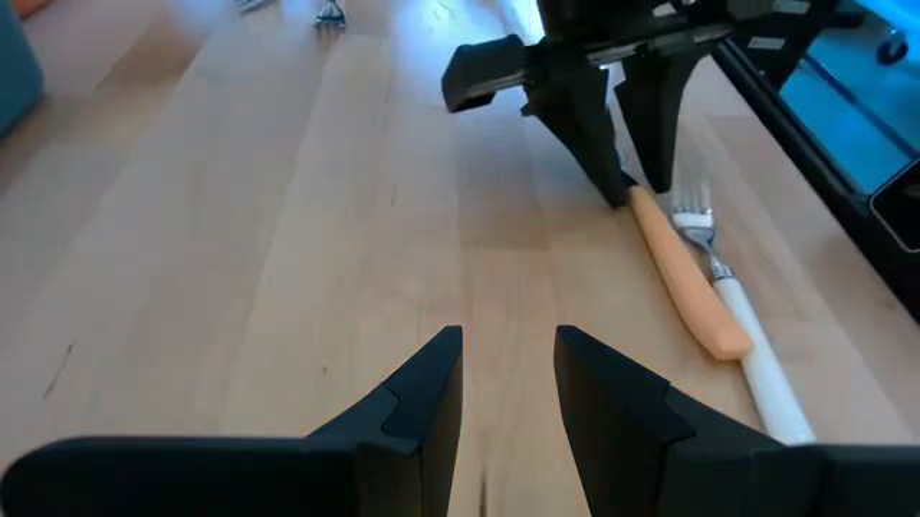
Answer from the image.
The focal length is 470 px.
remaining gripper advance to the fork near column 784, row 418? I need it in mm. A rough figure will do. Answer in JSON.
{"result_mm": 61}
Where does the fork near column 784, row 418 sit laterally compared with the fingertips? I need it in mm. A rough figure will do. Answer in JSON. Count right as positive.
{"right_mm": 122}
